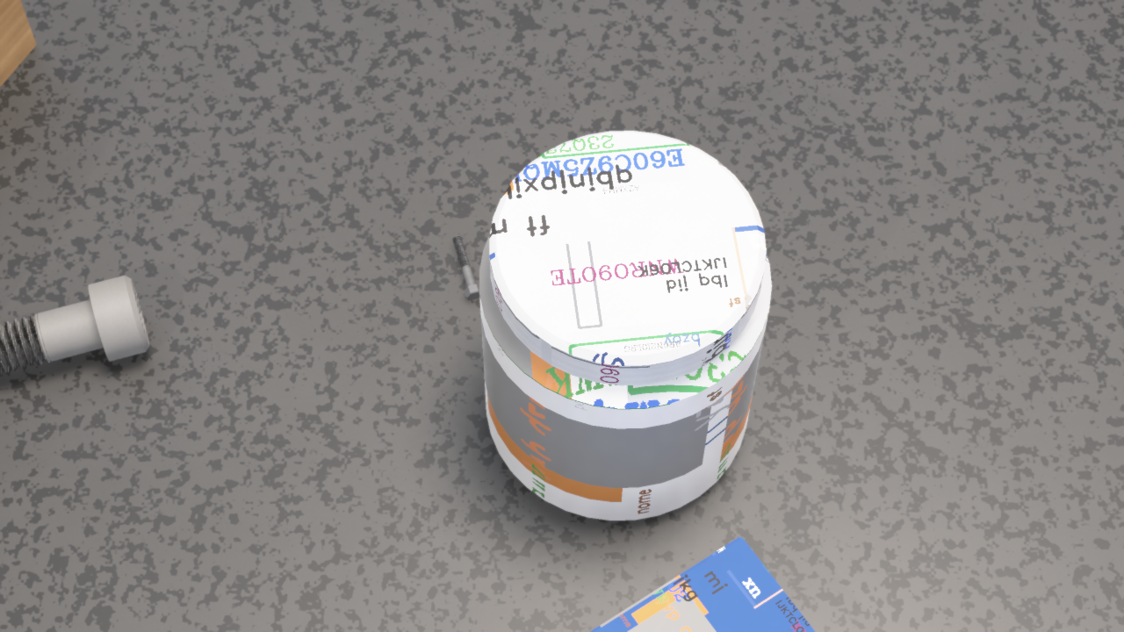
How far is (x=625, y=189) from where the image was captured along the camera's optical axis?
542 mm

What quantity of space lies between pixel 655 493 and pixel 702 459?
18mm

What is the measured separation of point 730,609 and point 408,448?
117 mm

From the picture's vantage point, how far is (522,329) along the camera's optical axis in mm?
526

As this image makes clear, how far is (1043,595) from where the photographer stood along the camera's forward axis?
59.0 centimetres

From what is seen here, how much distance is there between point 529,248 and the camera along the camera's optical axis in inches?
20.95

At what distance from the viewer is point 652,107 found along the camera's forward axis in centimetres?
67.7

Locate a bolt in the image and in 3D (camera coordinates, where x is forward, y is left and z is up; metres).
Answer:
[466,269], at (0.640, 0.031, 0.015)

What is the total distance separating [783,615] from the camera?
55.5 centimetres

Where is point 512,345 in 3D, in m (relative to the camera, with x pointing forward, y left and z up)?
(0.538, 0.013, -0.008)

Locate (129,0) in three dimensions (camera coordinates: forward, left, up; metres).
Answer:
(0.699, 0.152, 0.111)

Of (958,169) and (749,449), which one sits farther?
(958,169)

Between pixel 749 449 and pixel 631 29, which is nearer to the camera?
pixel 749 449

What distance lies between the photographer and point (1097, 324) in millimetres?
636

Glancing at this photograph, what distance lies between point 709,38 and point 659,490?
7.38 inches

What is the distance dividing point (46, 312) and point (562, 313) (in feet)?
0.606

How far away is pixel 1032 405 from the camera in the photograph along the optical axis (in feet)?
2.038

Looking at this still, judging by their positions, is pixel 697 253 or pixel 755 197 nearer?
pixel 697 253
